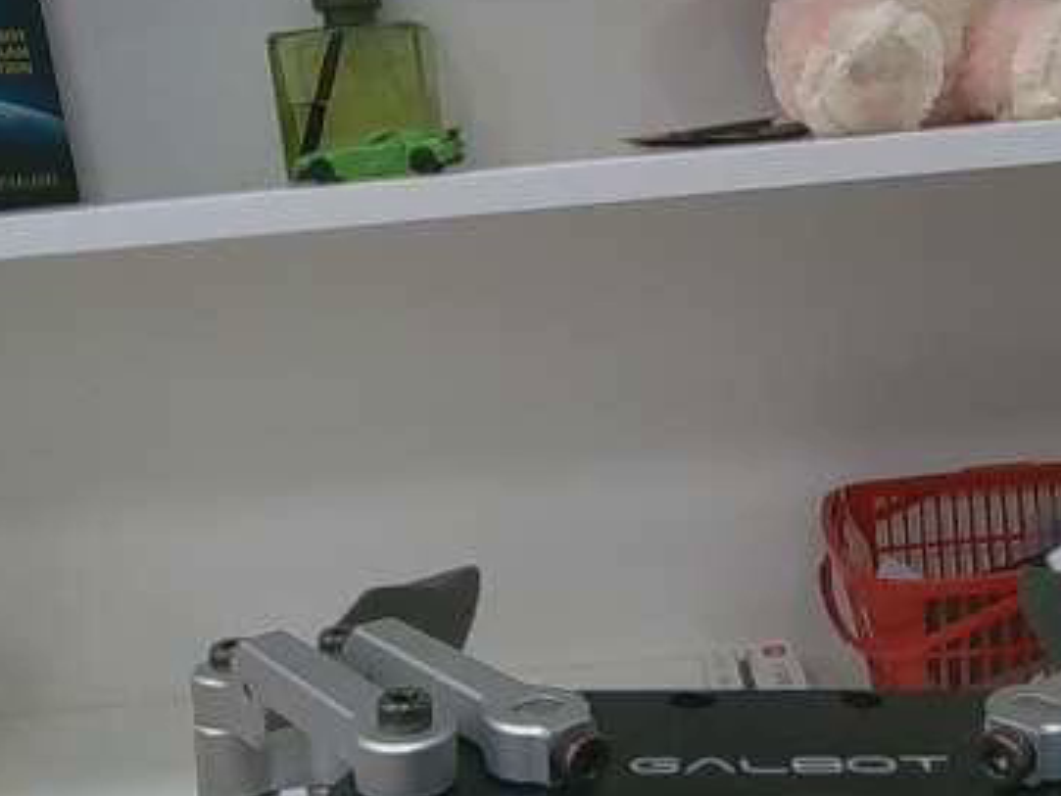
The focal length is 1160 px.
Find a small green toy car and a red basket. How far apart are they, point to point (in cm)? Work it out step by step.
Small green toy car: pixel (398, 154), depth: about 55.7 cm
Red basket: pixel (939, 624), depth: about 60.2 cm
Offset in the image plane: about 35.9 cm
Depth offset = 60.2 - 55.7 = 4.5 cm
Straight-line distance = sqrt(offset in the image plane^2 + depth offset^2) = sqrt(35.9^2 + 4.5^2) = 36.2 cm
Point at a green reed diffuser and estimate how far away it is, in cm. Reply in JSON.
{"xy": [357, 95], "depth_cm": 68.5}
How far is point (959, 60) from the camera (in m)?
0.592
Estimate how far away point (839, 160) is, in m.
0.494
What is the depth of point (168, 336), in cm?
74.5
